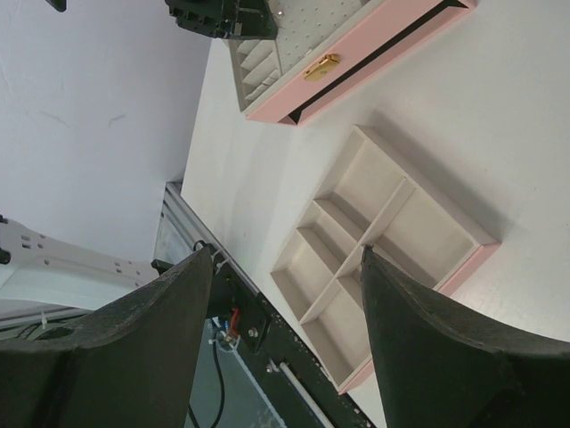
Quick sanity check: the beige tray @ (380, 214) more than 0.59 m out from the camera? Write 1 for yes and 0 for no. 0
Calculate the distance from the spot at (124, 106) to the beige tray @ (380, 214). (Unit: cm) 53.0
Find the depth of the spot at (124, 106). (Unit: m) 0.677
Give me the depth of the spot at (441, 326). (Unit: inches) 3.0
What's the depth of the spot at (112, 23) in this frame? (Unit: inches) 23.6
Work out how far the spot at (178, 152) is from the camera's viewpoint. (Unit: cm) 78.3
